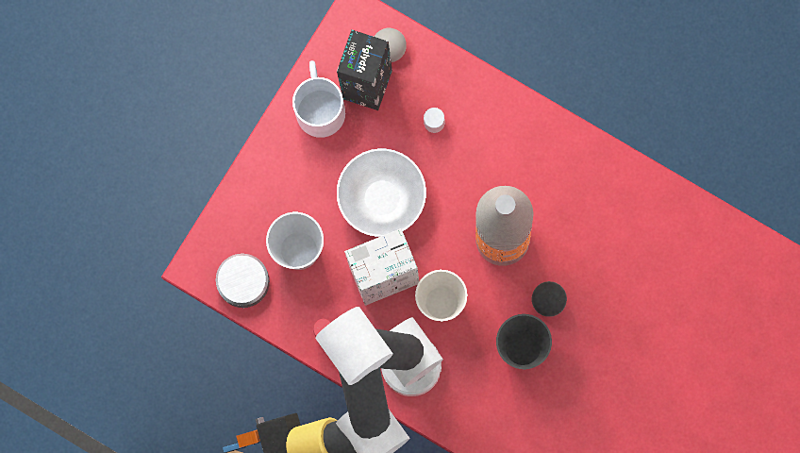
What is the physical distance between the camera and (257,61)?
4.978 m

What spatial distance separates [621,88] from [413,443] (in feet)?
2.637

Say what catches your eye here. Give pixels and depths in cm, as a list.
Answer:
- cylinder [434, 120]: 410.3 cm

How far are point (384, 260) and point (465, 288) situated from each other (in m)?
0.151

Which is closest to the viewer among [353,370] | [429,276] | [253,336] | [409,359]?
[353,370]

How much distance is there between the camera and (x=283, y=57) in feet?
16.331

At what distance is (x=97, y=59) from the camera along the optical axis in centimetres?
498.7

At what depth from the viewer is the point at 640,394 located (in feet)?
13.310

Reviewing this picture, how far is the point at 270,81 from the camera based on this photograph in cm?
497.0

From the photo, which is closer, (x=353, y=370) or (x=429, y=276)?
(x=353, y=370)

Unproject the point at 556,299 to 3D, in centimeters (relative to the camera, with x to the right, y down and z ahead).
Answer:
(24.9, 11.7, 403.2)

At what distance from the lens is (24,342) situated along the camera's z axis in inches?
192.70

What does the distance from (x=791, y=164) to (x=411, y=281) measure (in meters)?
1.160

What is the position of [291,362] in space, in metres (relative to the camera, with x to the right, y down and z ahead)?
(-0.210, 0.263, 4.873)

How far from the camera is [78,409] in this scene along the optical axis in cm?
486.9

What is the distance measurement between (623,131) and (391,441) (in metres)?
1.506

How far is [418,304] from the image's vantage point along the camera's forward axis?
400.3cm

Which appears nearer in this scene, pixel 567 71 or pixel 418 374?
pixel 418 374
